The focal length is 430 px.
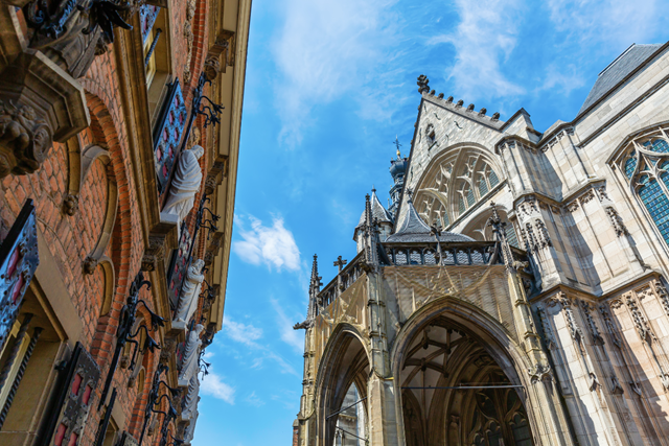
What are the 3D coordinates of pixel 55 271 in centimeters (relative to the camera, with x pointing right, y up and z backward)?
(-205, -35, -319)

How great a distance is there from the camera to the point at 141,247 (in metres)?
5.28

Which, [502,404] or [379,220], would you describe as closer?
[502,404]

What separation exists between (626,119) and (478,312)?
8135mm

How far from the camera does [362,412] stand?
17812 mm

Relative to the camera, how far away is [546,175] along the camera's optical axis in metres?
14.6

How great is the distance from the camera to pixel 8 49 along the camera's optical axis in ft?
7.36

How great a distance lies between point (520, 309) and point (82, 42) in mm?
10640

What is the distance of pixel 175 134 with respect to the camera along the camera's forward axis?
6.39m

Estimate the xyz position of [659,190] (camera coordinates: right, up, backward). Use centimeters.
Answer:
(908, 91, -1213)

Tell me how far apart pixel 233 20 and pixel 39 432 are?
876cm

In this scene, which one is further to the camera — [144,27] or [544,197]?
[544,197]

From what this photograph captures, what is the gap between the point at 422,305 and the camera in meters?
10.8

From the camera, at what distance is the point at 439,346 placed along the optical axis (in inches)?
546

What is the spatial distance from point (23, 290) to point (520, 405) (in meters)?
13.9

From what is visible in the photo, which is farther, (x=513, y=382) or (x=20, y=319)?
(x=513, y=382)

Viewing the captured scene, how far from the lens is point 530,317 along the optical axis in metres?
10.6

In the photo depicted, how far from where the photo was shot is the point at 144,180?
497 centimetres

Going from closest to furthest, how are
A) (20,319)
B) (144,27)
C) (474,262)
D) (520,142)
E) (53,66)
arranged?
(53,66)
(20,319)
(144,27)
(474,262)
(520,142)

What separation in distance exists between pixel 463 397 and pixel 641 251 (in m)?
6.89

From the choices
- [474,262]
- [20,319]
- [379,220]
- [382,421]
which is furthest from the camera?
[379,220]

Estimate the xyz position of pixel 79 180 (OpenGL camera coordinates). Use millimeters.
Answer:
(-2081, 350, -3545)

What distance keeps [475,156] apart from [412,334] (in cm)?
1094
